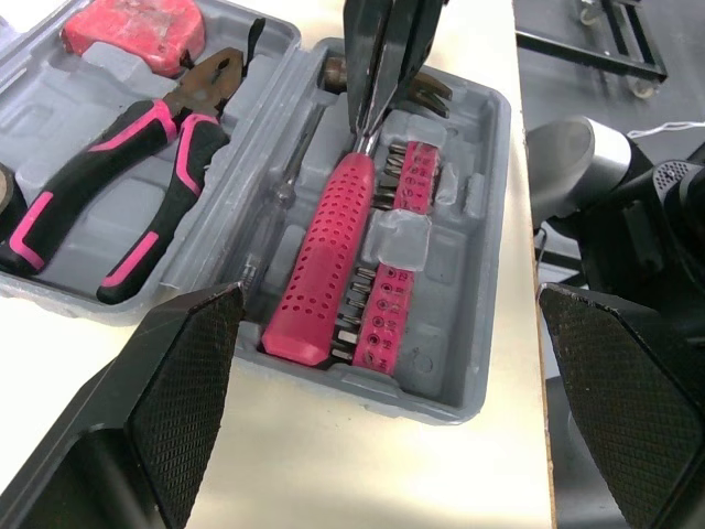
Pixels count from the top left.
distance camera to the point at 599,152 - 34.2 centimeters
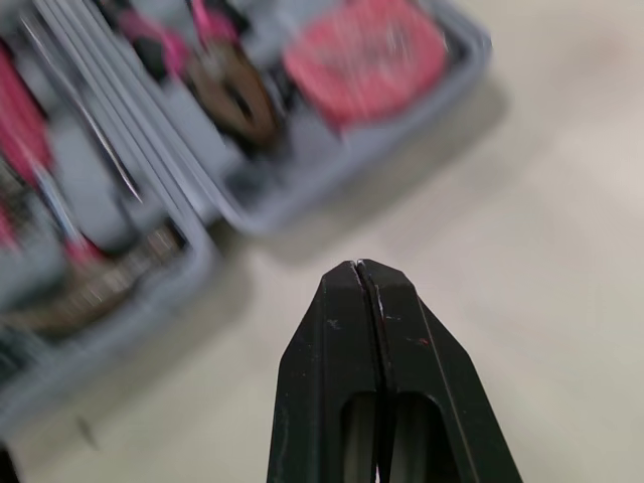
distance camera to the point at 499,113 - 14.8 centimeters
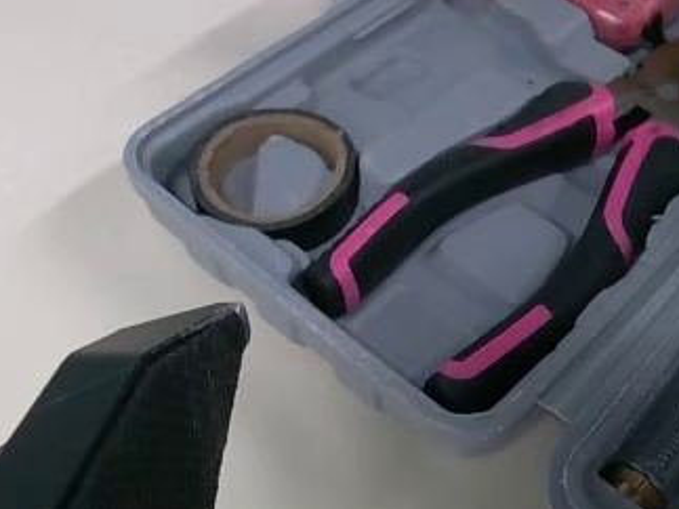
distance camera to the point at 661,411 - 16.7 centimeters
